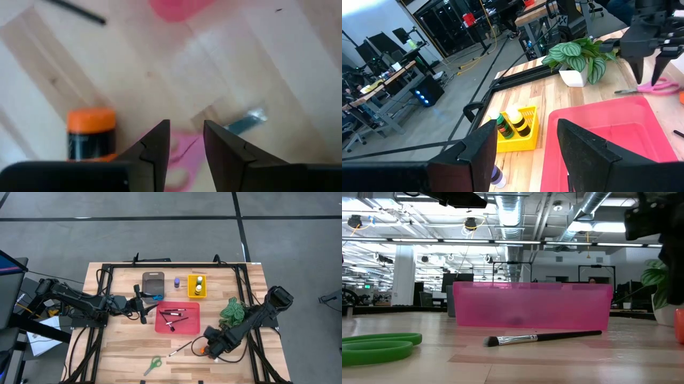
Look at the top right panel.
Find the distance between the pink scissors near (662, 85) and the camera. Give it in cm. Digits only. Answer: 39.6
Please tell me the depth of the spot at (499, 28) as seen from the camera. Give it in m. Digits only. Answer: 5.000
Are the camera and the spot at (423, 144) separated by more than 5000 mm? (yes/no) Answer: no
